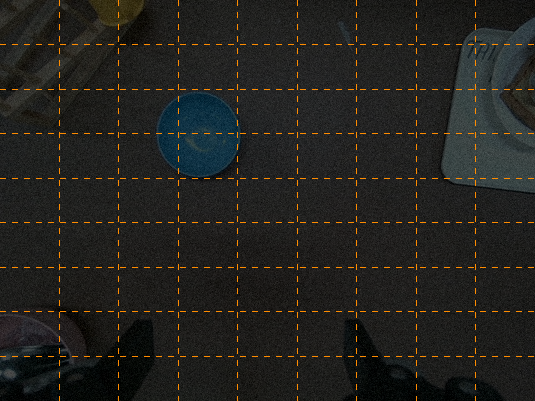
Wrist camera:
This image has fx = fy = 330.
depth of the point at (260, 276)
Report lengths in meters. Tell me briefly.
Around 0.597 m.
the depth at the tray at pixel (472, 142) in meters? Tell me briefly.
0.573 m from the camera.
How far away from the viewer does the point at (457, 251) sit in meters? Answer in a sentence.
The point at (457, 251) sits about 0.594 m away.
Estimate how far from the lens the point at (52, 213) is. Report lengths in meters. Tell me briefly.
0.583 m.
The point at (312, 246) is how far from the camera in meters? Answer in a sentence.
Its depth is about 0.592 m.
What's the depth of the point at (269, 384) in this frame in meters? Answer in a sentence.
The depth is 0.619 m.
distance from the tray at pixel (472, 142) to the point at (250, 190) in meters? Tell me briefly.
Approximately 0.407 m.
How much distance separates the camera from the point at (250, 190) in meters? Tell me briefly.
Close to 0.581 m.
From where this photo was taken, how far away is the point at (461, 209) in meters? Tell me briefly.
Roughly 0.587 m from the viewpoint.
